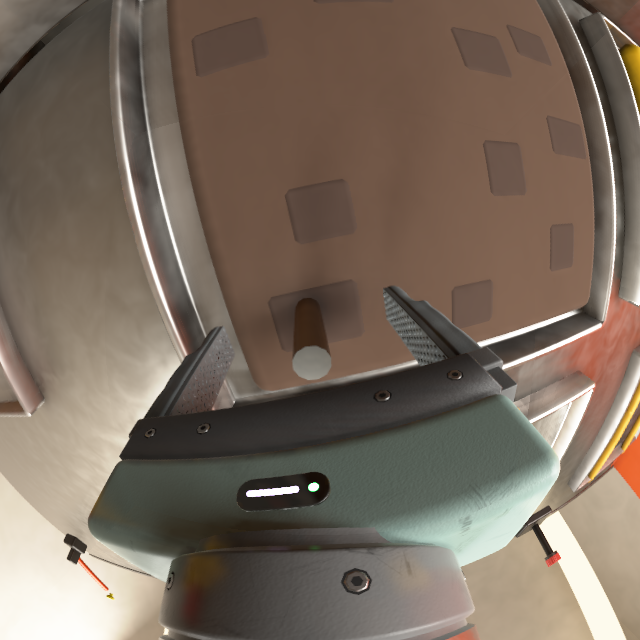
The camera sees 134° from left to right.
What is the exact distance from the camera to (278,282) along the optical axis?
0.206m

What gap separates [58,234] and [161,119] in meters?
0.200

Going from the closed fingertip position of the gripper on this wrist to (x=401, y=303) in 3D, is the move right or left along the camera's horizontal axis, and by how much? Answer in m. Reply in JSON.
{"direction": "right", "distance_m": 0.055}

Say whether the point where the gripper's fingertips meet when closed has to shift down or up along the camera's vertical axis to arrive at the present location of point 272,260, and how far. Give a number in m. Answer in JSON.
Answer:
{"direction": "up", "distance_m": 0.046}

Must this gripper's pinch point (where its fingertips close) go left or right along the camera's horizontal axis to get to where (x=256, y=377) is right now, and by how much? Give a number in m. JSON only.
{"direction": "left", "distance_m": 0.048}

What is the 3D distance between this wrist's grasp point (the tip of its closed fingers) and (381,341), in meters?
0.078

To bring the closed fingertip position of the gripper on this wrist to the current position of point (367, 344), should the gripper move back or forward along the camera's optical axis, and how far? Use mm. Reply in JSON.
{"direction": "forward", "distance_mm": 45}

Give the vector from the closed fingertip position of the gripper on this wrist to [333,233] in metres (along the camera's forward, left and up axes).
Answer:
(0.007, -0.020, 0.065)

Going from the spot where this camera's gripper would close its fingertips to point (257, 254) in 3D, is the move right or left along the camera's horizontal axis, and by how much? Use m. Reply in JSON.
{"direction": "left", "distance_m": 0.037}

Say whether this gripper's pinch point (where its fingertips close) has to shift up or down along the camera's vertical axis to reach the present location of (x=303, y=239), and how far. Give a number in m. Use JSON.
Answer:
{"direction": "up", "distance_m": 0.060}

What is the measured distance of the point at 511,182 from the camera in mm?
178

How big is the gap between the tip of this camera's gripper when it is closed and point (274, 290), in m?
0.042

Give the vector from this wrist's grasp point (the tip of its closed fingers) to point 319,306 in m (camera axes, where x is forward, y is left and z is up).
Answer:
(0.022, -0.009, 0.012)

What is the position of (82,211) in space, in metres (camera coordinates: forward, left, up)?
(0.216, 0.276, 0.126)

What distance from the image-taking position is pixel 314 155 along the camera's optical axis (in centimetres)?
17.1

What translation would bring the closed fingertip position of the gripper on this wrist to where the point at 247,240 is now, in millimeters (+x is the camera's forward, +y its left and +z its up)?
(6, 44, 61)

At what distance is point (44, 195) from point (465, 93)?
47.9 centimetres

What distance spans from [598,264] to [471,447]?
16.74 inches

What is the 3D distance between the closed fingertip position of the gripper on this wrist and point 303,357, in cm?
5.4

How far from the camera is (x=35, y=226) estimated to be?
0.209m
